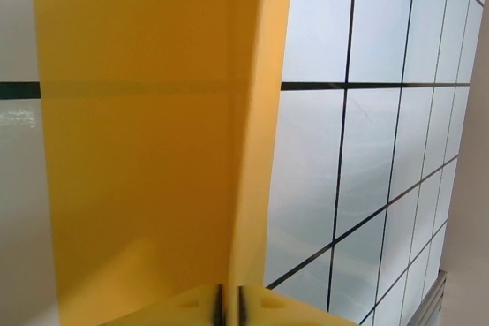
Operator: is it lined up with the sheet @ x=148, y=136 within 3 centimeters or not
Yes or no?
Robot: no
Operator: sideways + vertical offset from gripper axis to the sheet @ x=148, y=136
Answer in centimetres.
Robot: left 2.5 centimeters, up 3.5 centimeters
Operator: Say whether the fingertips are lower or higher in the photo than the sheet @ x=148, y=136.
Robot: lower
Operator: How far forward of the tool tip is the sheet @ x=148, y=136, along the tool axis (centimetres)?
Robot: around 3.2 centimeters
